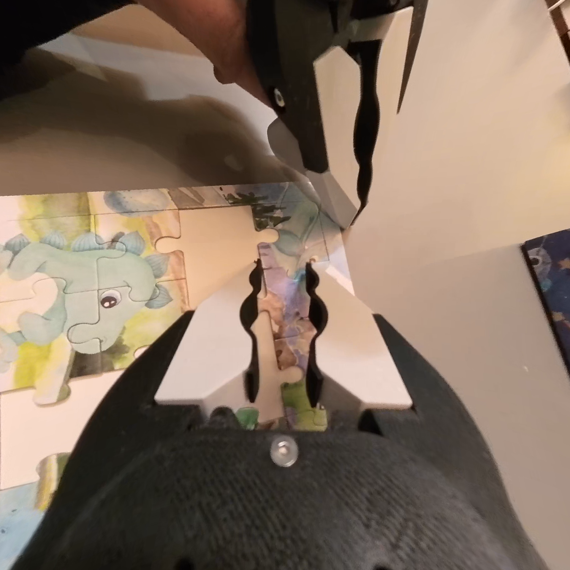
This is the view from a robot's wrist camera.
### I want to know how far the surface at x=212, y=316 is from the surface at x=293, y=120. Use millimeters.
Looks like 80 mm.

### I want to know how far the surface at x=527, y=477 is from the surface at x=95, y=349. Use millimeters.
Looks like 288 mm.

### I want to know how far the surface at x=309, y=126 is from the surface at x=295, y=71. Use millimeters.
Looks like 18 mm.

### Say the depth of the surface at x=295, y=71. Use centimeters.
Looks like 7.9 cm.

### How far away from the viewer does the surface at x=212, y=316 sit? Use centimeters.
Somewhere near 9.1 cm.

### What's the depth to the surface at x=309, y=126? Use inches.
Its depth is about 3.7 in.

